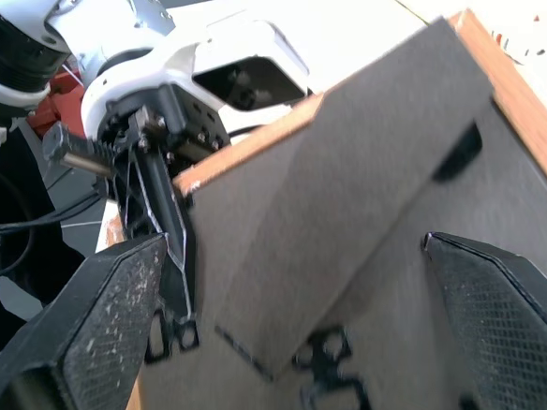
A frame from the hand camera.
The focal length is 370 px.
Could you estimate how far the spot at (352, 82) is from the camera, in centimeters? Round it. ~11 cm
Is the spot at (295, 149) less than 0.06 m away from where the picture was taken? no
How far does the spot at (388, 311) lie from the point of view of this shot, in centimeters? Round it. ~10 cm
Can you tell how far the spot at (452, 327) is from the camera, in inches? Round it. ~3 in
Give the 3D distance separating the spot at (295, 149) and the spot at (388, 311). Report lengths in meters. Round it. ~0.06 m
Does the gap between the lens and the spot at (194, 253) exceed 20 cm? no
